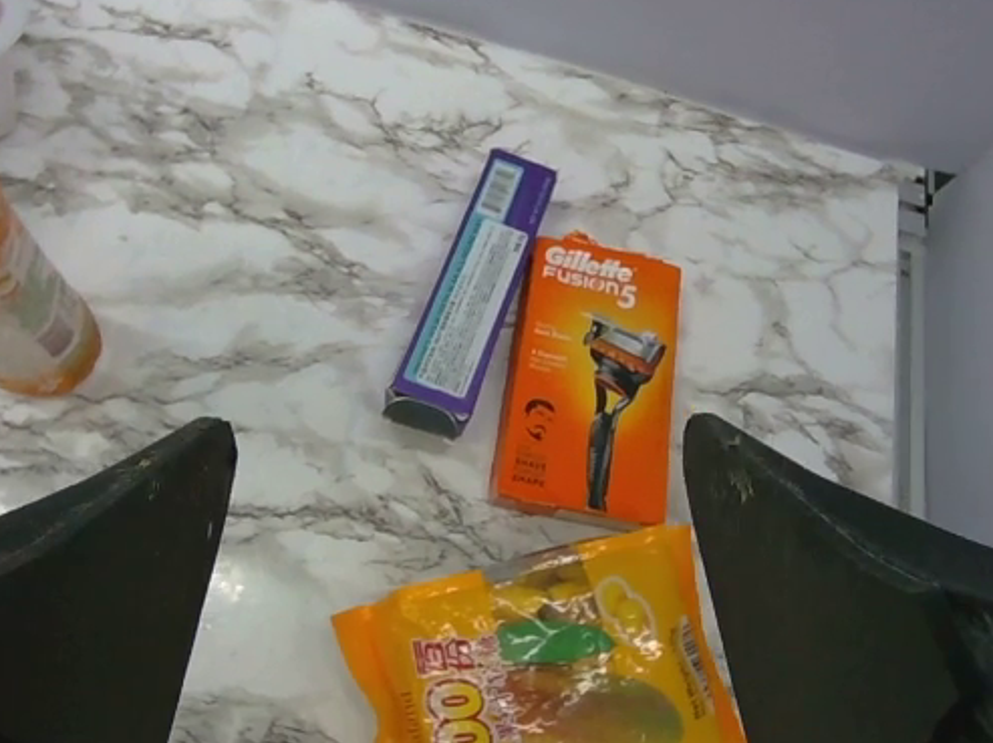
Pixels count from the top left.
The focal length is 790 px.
Determine if the orange snack packet located at (546, 677) is positioned left of the end effector.
=> No.
What is the projected distance from the fingertips to the orange snack packet located at (546, 677) along the approach direction in m? No need to be exact.
=> 0.03 m.
